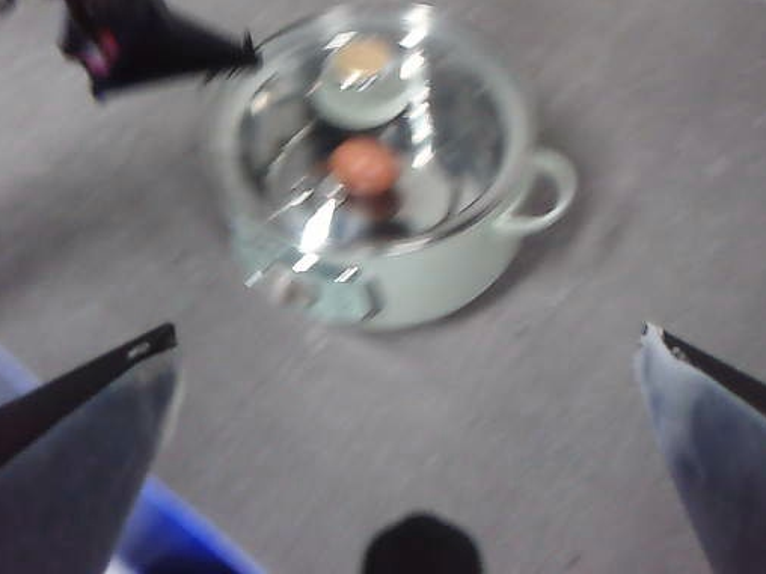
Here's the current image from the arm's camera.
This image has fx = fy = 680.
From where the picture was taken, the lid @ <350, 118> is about 46.3 centimeters away.
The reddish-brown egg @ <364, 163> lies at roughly 52.9 centimeters from the camera.
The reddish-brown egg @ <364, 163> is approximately 5.5 centimeters in width.
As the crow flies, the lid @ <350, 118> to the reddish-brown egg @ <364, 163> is 7.1 centimeters.
